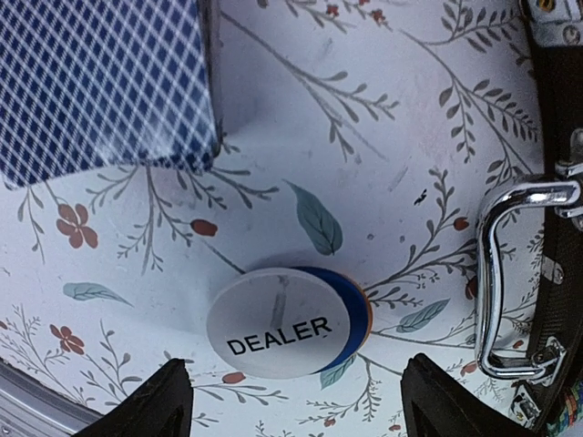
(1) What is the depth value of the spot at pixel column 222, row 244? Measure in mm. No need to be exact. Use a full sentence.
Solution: In camera coordinates, the spot at pixel column 222, row 244 has a depth of 95 millimetres.
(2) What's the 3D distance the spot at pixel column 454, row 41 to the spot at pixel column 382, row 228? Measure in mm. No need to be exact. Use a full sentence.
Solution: In the real scene, the spot at pixel column 454, row 41 and the spot at pixel column 382, row 228 are separated by 65 millimetres, point to point.
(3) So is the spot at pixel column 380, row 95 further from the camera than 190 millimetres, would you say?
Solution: no
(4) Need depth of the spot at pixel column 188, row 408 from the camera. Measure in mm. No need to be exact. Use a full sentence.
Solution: The camera is separated from the spot at pixel column 188, row 408 by 89 millimetres.
